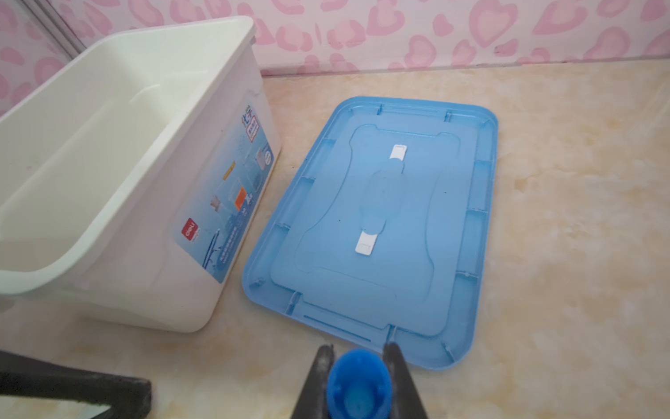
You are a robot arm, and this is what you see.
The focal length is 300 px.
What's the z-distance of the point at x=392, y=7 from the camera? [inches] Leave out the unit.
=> 19
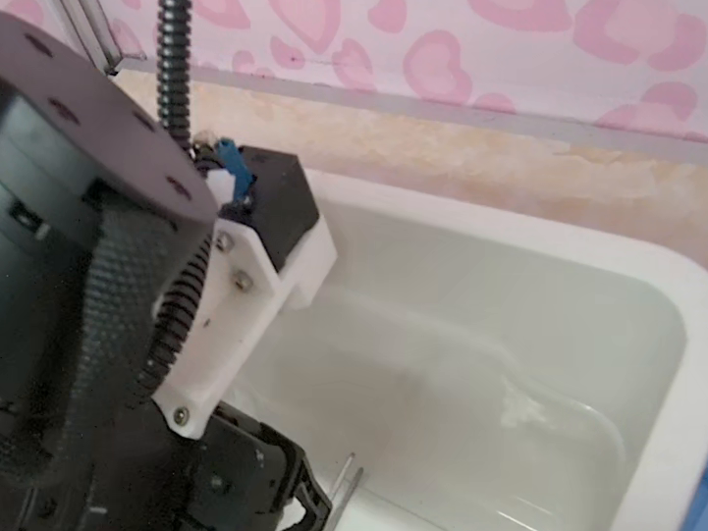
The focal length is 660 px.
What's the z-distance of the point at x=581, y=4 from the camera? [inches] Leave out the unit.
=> 20
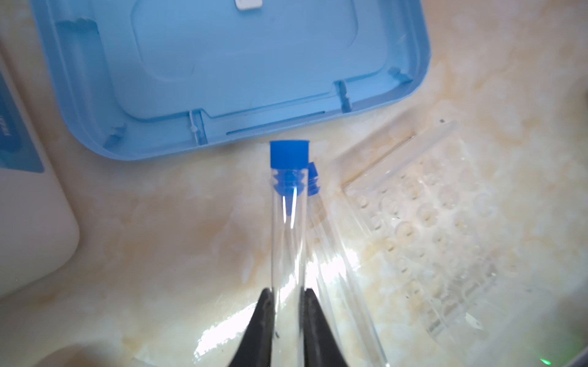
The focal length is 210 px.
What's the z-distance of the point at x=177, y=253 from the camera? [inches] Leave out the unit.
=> 5
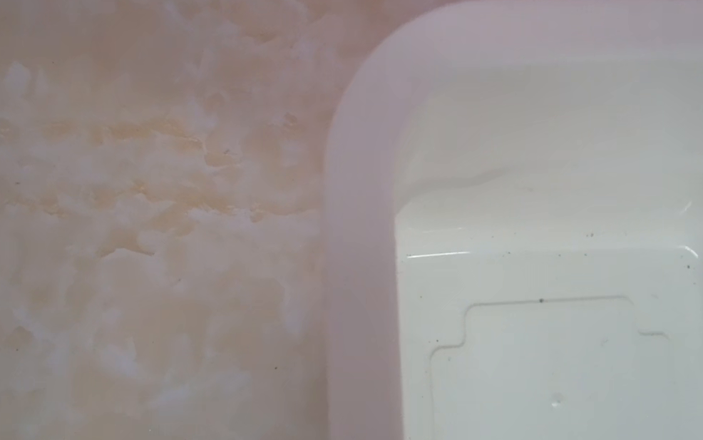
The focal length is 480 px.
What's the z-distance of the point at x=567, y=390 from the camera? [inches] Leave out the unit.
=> 9
